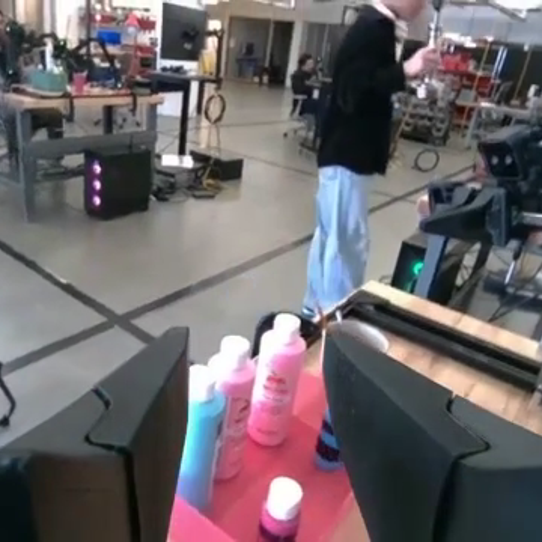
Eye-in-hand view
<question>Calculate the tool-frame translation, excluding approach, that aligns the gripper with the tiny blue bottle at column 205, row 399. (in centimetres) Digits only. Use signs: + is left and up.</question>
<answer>(1.8, -19.2)</answer>
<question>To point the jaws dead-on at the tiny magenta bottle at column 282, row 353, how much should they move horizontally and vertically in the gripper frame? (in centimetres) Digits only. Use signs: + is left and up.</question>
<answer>(-6.2, -20.2)</answer>
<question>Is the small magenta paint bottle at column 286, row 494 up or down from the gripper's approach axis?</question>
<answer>down</answer>
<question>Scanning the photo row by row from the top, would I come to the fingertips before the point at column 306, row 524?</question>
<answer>Yep.</answer>
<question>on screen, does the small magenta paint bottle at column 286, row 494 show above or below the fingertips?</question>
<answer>Below.</answer>
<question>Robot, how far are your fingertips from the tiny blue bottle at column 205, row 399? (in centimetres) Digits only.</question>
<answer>32.8</answer>
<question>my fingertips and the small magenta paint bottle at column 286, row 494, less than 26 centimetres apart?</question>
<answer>Nope.</answer>
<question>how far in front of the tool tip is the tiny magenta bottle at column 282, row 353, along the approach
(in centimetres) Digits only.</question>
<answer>36.8</answer>
